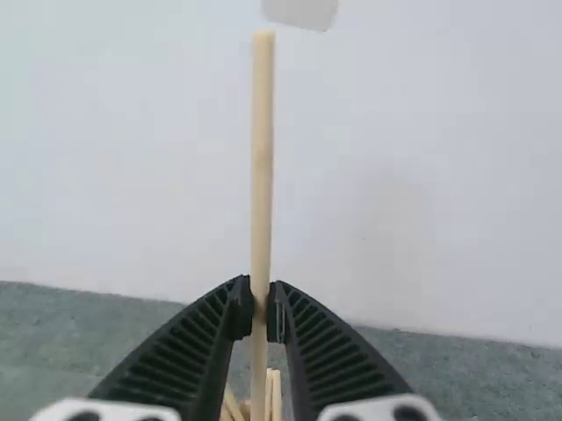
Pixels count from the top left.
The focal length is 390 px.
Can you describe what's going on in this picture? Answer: Two dark gripper fingers are around a long, pale wooden-looking stick held upright, with a few more pale sticks below it, over a mottled grey-green surface in front of a plain pale background.
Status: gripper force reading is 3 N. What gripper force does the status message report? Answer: It reports 3 N.
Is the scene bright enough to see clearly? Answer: Yes, the scene is evenly and brightly lit, though the image looks a bit soft.
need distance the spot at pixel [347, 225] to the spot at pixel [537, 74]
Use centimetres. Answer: 20.8cm
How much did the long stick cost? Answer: The photo doesn't show what the stick cost, so I can't tell.
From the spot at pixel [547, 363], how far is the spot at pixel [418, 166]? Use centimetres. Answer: 29.9cm
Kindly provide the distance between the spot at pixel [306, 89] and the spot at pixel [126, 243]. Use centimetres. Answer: 27.2cm
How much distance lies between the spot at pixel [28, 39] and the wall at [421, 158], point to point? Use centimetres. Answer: 35.0cm
